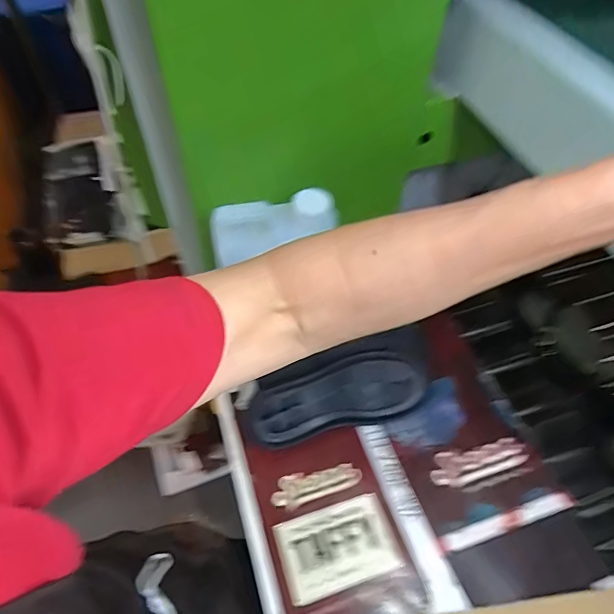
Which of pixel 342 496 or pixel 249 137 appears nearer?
pixel 342 496

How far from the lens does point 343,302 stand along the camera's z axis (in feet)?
0.90

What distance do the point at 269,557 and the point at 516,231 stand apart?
1.277ft

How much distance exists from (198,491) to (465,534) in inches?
38.16

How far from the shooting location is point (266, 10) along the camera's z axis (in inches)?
17.70

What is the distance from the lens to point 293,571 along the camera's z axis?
442 millimetres

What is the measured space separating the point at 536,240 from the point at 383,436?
0.34m

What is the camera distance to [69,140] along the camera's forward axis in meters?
1.60

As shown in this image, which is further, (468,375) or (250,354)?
(468,375)

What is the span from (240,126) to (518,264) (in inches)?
19.42

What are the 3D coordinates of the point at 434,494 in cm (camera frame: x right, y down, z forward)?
(13.7, 20.1, 49.0)

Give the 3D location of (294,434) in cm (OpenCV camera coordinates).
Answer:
(-1.4, 14.1, 50.4)

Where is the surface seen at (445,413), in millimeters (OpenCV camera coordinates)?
(164, 126, 541)

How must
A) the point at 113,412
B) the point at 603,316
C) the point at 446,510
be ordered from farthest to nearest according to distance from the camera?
1. the point at 603,316
2. the point at 446,510
3. the point at 113,412

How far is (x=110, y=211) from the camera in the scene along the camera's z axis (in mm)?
1323

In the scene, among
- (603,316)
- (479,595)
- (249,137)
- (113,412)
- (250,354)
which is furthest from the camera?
(249,137)

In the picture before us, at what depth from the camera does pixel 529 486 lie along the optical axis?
491mm

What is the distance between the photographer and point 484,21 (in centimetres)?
47.0

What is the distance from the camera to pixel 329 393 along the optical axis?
20.37 inches

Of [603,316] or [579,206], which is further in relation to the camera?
[603,316]

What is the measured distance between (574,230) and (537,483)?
0.36 metres

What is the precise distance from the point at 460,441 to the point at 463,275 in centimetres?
33.5

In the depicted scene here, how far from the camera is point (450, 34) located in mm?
465
